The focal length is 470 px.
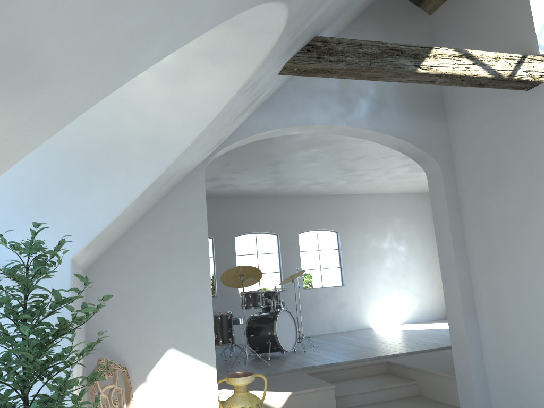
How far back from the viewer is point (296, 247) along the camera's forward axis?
9.92 meters

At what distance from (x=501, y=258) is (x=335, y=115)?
2.14 m

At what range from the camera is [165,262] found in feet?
13.2

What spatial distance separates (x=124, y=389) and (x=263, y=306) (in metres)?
3.58

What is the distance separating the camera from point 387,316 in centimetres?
1026

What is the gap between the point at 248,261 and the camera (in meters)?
9.67

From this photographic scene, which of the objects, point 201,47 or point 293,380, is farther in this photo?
point 293,380

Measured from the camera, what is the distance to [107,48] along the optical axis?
898 millimetres

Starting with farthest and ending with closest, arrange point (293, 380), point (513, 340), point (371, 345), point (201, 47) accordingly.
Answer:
1. point (371, 345)
2. point (293, 380)
3. point (513, 340)
4. point (201, 47)

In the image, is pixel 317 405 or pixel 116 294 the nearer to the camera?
pixel 116 294

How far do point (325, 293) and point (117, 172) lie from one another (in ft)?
25.4

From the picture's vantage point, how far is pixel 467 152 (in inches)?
195

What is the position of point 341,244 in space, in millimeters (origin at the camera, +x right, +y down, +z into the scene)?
(1510, 873, 10259)

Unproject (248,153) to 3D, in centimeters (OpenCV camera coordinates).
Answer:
(-34, -72, 672)

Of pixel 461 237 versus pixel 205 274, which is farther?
pixel 461 237

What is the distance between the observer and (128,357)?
3.79 meters

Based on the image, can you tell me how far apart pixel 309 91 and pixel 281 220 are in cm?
538

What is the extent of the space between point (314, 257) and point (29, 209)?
7878 millimetres

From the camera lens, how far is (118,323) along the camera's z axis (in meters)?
3.82

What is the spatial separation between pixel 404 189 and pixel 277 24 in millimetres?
8975

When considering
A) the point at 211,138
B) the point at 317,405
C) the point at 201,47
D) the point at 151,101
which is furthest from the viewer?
the point at 317,405

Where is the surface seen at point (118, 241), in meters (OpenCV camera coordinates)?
(-1.28, 0.32, 3.94)

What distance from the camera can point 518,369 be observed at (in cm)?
439
